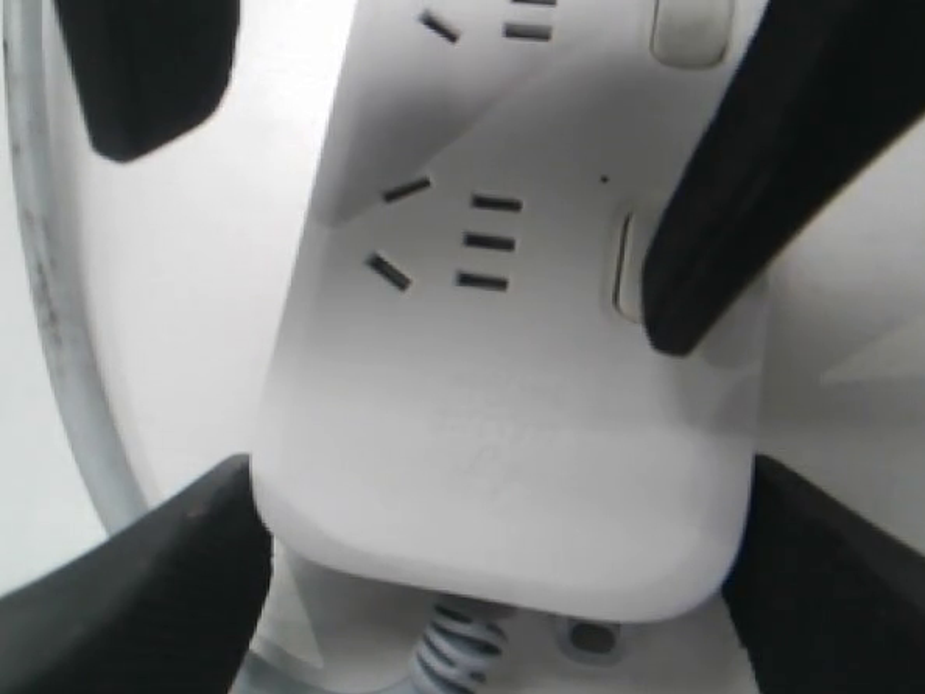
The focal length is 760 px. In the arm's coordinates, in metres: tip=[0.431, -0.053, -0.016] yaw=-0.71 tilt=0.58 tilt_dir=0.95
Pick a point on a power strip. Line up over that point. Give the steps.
Power strip: pixel (478, 431)
Spot straight below the gripper: (506, 543)
Gap right in the picture ≈ -0.002 m
Gap up in the picture ≈ 0.015 m
Picture right, in the arm's axes = (cos(yaw), sin(yaw)) = (cos(-0.71), sin(-0.71)) = (0.758, -0.652)
Picture up, in the arm's axes = (-sin(yaw), cos(yaw)) = (0.652, 0.758)
Move = gap right × picture right + gap up × picture up = -0.002 × (0.758, -0.652) + 0.015 × (0.652, 0.758) = (0.008, 0.013) m
Target = tip + move = (0.431, -0.053) + (0.008, 0.013) = (0.439, -0.040) m
Length of the move = √(0.008² + 0.013²) = 0.015 m
Lined up to begin with (within 0.02 m)? 0.015 < 0.02, so yes
